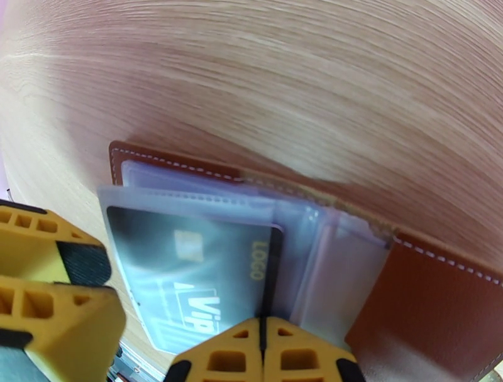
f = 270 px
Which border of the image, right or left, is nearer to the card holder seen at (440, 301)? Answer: right
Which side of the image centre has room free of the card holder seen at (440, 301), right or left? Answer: left
